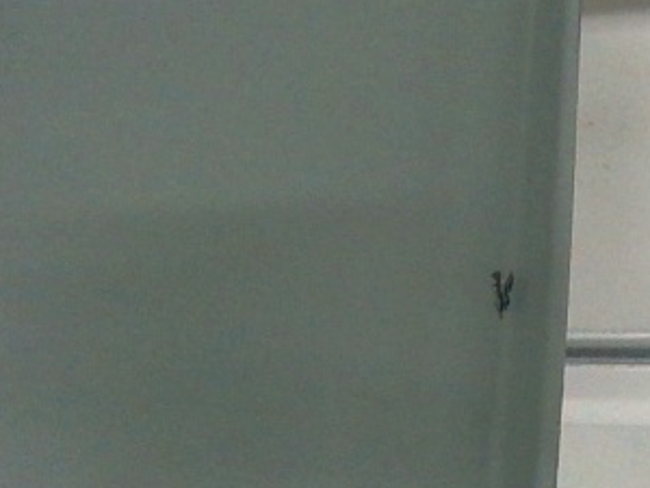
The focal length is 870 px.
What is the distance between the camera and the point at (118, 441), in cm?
12.6 cm
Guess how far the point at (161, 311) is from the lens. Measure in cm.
13.5 cm
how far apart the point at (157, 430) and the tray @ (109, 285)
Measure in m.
0.027 m
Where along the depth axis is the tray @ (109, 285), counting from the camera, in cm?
14.1 cm
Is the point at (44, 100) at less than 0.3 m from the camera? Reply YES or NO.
YES
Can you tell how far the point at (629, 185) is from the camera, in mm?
274 mm
